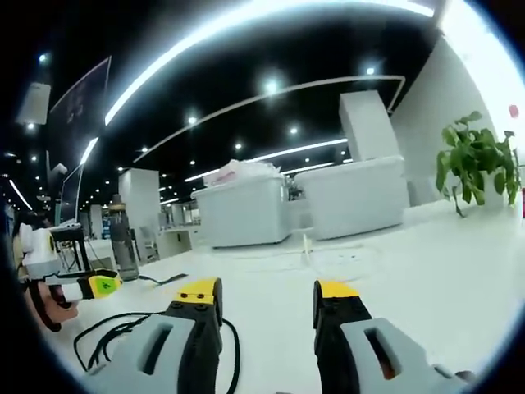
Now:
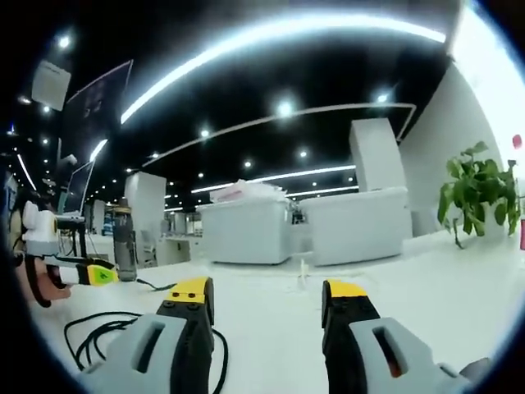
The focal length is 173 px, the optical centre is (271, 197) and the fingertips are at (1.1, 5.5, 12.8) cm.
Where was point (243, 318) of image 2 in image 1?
[250, 303]
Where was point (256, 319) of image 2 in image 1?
[264, 302]
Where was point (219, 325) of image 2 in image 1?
[227, 314]
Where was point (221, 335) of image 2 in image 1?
[230, 324]
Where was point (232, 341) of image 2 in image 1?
[243, 330]
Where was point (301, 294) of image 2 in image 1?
[305, 270]
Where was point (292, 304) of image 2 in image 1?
[298, 282]
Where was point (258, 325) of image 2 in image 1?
[267, 308]
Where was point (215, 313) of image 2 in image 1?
[223, 310]
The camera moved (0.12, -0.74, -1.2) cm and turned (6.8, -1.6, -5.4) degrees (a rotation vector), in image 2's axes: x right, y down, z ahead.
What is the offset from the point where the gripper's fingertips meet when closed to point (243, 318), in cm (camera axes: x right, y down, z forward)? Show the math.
Match in image 1: (250, 303)
Lens distortion: too large to triangulate
Depth by eye ≈ 23.7 cm
Right of the camera ≈ -4.8 cm
Down from the camera ≈ 20.3 cm
From the fingertips = (right, down, depth) − fingertips = (-4.8, 20.3, 23.7) − (1.1, 5.5, 12.8) = (-5.9, 14.8, 10.9) cm
Between the fingers? no
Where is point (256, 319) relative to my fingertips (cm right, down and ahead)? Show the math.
Match in image 1: (264, 302)
Lens distortion: too large to triangulate
Depth by eye ≈ 23.4 cm
Right of the camera ≈ -2.5 cm
Down from the camera ≈ 20.1 cm
From the fingertips = (right, down, depth) − fingertips = (-2.5, 20.1, 23.4) − (1.1, 5.5, 12.8) = (-3.6, 14.6, 10.6) cm
Between the fingers? no
